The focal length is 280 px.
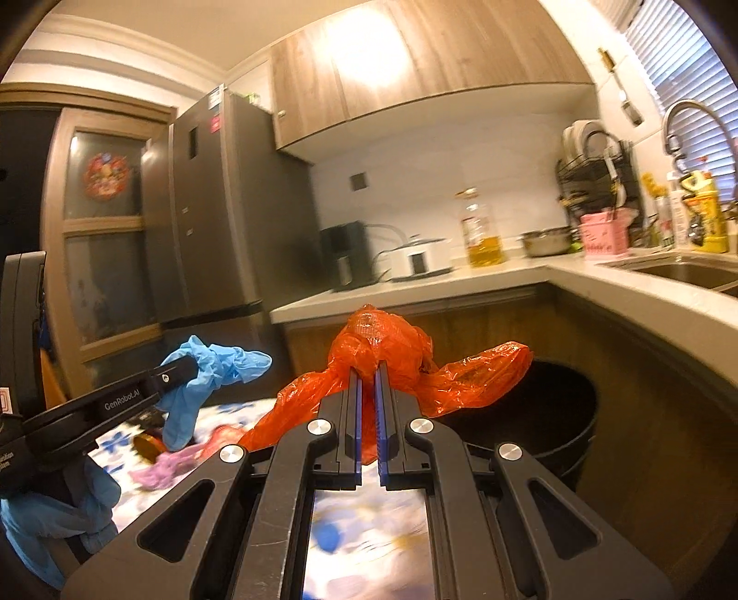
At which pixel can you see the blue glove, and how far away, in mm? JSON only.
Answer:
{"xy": [217, 365], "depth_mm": 189}

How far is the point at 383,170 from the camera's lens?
1.383 metres

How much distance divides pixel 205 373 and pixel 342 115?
122.0 cm

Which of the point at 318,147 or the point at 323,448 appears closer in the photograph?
the point at 323,448

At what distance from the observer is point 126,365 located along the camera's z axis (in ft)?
3.310

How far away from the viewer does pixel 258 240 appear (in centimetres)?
103.8

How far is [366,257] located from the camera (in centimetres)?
130.7

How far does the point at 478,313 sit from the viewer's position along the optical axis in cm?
83.8

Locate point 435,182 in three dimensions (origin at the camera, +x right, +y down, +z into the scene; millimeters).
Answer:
(343, -598, 1315)

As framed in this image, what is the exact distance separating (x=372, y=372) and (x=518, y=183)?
1.430m

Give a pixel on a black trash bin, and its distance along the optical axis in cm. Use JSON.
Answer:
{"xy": [554, 416], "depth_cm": 32.3}

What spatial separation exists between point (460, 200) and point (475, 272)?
38.7 centimetres

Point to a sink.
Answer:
(692,273)

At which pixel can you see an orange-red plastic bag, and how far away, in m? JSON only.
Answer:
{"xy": [383, 339], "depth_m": 0.146}

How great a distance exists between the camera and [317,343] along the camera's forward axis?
1.039m

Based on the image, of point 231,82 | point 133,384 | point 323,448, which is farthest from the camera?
point 231,82

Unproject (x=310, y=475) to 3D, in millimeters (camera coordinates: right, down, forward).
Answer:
(-15, 46, 66)

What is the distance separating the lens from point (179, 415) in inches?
6.17

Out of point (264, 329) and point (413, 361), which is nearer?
point (413, 361)

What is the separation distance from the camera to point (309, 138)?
1.142 meters

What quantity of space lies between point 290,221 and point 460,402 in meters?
1.270
